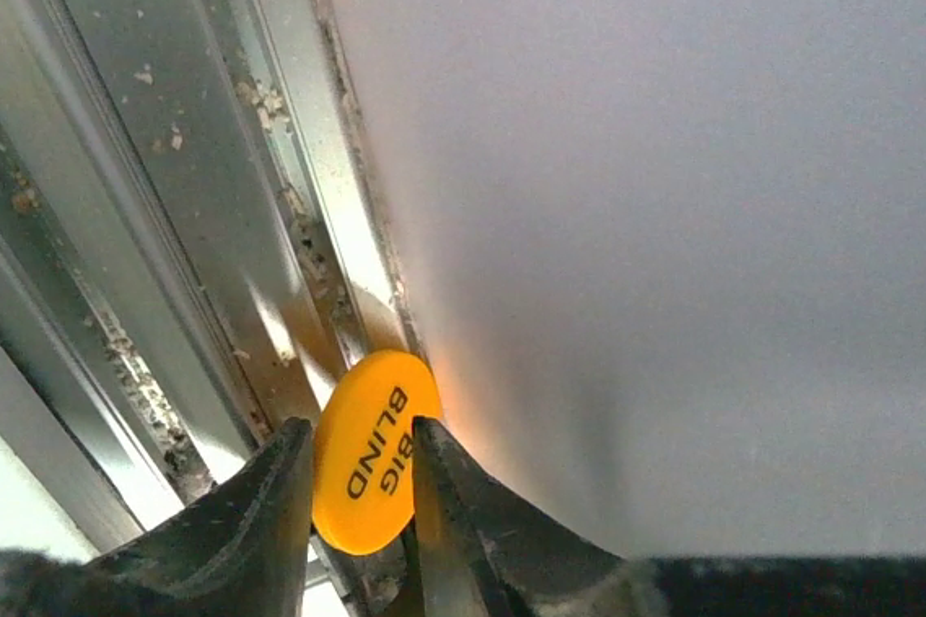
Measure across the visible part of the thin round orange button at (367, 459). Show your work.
Real size ≈ 4.5 cm
Edge pixels: (343, 549), (398, 352)
Apparent size = √((398 − 343)² + (549 − 352)²) = 205 px
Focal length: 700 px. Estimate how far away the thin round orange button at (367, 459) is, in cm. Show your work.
Distance = focal length × real size ÷ apparent size = 700 × 4.5 ÷ 205 = 15.4 cm
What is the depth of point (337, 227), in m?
0.15
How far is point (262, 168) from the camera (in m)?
0.14
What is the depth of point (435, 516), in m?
0.10
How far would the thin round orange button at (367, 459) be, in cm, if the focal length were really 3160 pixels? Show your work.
Distance = focal length × real size ÷ apparent size = 3160 × 4.5 ÷ 205 = 69.4 cm
